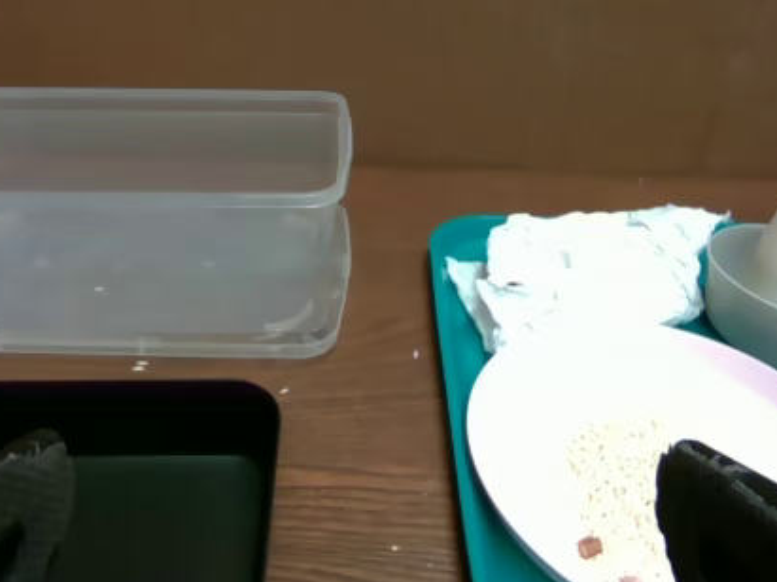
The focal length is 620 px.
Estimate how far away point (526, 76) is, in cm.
56.9
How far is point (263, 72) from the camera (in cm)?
57.7
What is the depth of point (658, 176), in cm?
60.9
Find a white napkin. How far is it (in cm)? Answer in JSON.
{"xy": [590, 271], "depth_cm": 38.6}
